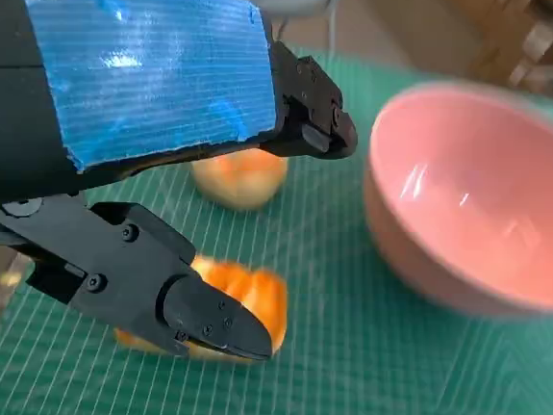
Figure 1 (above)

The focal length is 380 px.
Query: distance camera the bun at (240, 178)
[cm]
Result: 29.1 centimetres
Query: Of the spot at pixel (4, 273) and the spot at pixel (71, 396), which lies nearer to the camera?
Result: The spot at pixel (71, 396)
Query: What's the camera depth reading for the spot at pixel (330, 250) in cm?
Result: 30.5 centimetres
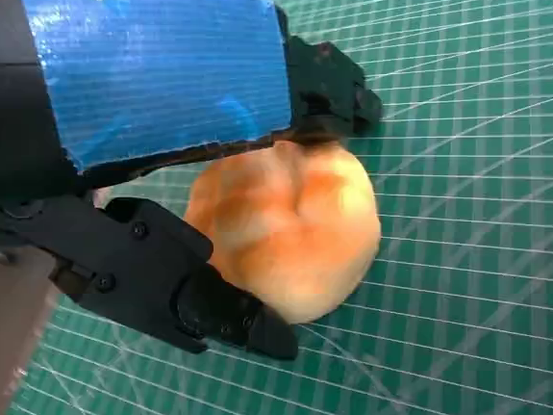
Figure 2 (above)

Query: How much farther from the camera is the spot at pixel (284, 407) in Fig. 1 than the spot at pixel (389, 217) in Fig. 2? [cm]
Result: 8.3 centimetres
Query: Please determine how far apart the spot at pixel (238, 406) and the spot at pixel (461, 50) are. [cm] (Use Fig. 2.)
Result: 18.2 centimetres
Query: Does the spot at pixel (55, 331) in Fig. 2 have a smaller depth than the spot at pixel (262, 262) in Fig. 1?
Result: Yes
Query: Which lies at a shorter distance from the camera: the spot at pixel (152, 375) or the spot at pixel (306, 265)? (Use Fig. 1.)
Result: The spot at pixel (152, 375)
